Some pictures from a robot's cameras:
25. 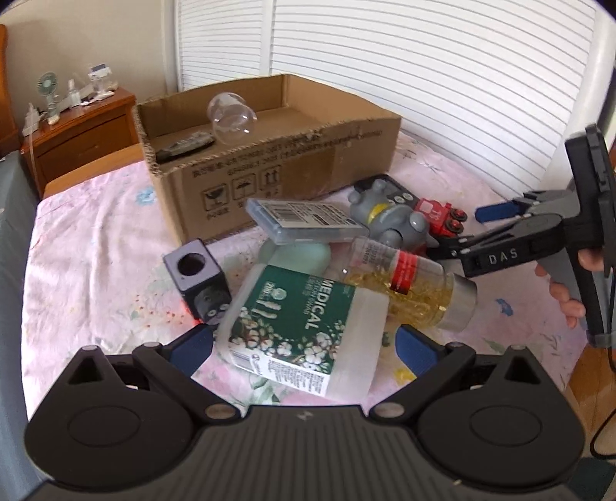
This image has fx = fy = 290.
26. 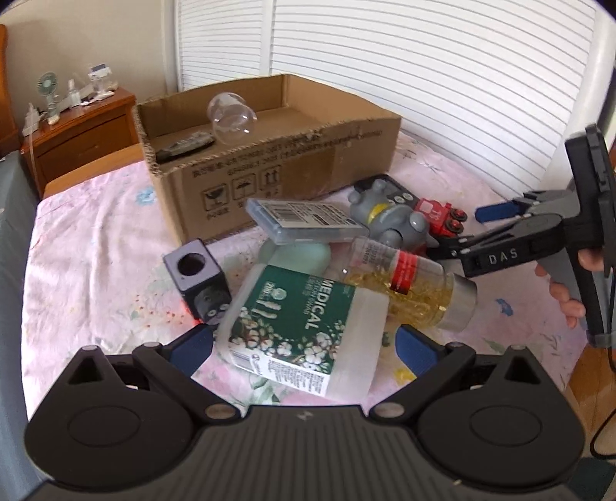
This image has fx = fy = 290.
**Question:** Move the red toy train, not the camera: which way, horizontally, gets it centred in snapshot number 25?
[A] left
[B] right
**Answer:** [A] left

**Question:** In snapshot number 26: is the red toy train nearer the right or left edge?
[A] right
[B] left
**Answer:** [A] right

